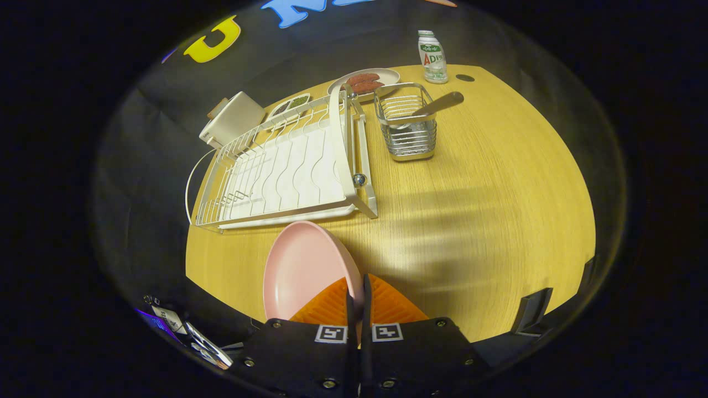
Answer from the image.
The scene depth at the wooden table near (487, 210) is seven inches.
The scene depth at the small divided dish near (290, 105) is eighteen inches.
The scene depth at the pink plate near (301, 265) is eight inches.
